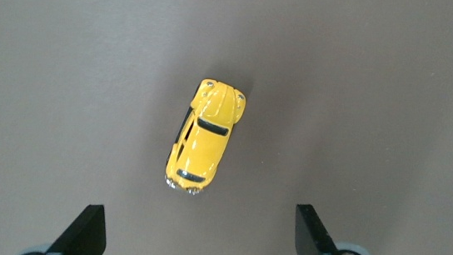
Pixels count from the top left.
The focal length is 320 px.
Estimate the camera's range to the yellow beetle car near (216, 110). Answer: Approximately 28.5 centimeters.
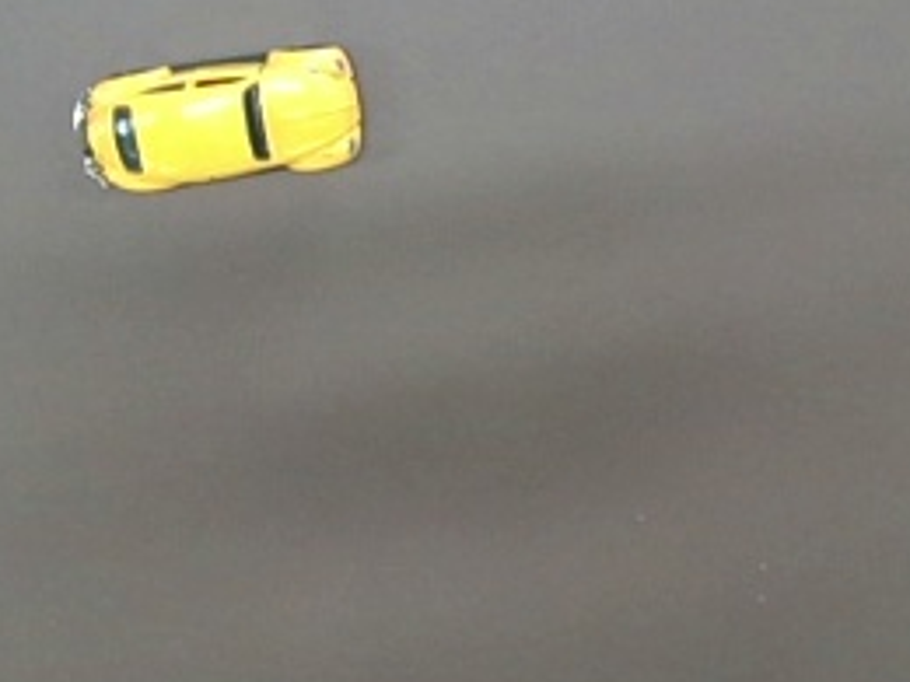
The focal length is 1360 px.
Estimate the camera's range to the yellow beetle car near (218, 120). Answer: Approximately 51.4 centimeters.
